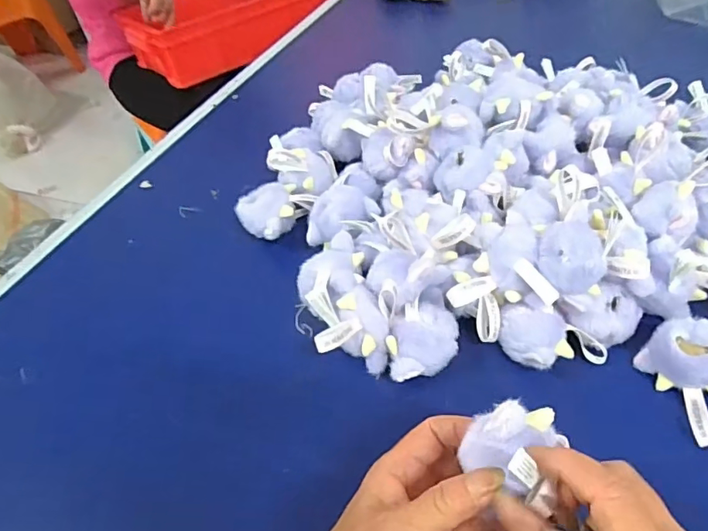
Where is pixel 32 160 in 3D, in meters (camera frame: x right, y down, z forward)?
(-0.972, -0.311, 1.710)

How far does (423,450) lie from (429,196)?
26.3 cm

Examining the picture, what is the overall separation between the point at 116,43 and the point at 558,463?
50.53 inches

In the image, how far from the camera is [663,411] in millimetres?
350

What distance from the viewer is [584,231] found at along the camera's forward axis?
0.366m

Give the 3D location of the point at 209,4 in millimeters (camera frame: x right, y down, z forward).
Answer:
(-301, -550, 1195)

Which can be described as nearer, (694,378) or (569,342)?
(694,378)

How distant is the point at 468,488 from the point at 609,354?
0.213 meters

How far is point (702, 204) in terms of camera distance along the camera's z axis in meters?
0.395

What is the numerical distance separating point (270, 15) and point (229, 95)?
0.400 metres

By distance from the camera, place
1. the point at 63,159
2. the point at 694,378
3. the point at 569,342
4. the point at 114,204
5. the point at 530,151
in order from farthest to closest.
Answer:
1. the point at 63,159
2. the point at 114,204
3. the point at 530,151
4. the point at 569,342
5. the point at 694,378

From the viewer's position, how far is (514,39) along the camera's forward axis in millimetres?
939

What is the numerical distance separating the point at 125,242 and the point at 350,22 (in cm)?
57.8

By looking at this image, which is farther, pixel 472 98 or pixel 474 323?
pixel 472 98

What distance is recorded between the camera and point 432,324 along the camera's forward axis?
37.6 centimetres

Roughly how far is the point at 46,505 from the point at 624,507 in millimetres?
381

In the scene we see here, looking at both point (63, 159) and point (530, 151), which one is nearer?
point (530, 151)

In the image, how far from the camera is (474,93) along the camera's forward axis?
511 millimetres

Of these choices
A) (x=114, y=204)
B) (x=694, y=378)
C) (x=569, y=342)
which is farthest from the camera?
(x=114, y=204)

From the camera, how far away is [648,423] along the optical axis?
1.150 feet

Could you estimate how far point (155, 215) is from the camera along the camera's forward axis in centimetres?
56.5

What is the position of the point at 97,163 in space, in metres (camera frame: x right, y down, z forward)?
(-0.786, -0.306, 1.719)

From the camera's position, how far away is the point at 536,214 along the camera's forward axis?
40.2cm
